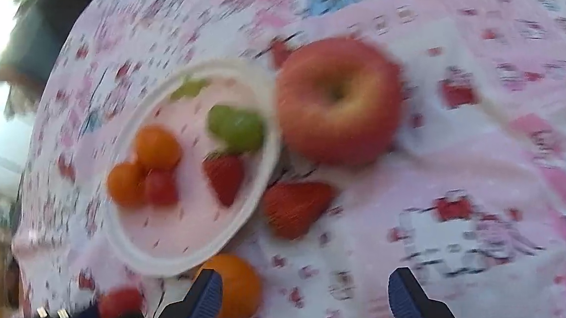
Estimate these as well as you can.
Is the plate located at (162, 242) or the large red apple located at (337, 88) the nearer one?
The large red apple
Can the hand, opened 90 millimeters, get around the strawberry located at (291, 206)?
Yes
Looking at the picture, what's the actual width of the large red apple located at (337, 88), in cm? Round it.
7 centimeters
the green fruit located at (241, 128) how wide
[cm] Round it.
3 centimeters
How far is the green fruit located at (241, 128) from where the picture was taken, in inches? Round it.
8 inches
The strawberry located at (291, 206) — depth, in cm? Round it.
18 centimeters
